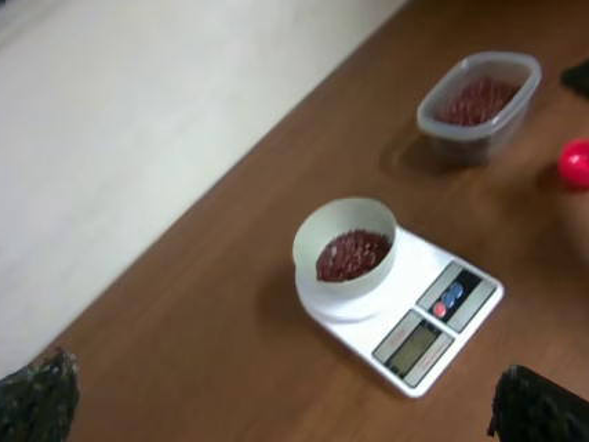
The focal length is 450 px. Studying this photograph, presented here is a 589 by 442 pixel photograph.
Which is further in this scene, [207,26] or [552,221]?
[207,26]

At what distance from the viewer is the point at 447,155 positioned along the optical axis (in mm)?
622

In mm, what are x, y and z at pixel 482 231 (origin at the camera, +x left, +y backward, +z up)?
(-226, -539, -13)

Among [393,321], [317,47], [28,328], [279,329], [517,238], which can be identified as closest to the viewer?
[393,321]

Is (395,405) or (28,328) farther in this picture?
(28,328)

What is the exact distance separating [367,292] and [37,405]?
1.412 feet

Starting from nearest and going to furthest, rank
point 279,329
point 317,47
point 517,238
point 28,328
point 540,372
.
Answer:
point 540,372 → point 517,238 → point 279,329 → point 28,328 → point 317,47

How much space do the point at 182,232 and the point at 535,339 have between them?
1.801 ft

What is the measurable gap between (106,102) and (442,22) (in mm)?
649

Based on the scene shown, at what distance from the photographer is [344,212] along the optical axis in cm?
54.5

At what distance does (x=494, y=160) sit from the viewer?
60.4 cm

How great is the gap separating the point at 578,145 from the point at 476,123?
0.121 metres

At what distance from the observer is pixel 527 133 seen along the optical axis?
2.011 feet

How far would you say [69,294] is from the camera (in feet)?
2.345

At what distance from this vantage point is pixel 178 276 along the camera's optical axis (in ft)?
2.293

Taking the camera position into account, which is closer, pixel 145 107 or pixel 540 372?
pixel 540 372

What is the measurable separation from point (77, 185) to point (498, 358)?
603 millimetres

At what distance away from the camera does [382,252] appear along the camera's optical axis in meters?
0.505

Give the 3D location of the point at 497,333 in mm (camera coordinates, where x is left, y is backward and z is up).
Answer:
(-207, -454, -115)

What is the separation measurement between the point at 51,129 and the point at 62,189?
0.090 metres

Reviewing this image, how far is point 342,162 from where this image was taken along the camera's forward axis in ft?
2.373

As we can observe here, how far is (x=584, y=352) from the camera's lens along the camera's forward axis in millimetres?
413

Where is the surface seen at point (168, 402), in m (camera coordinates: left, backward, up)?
(0.156, -0.553, -0.226)
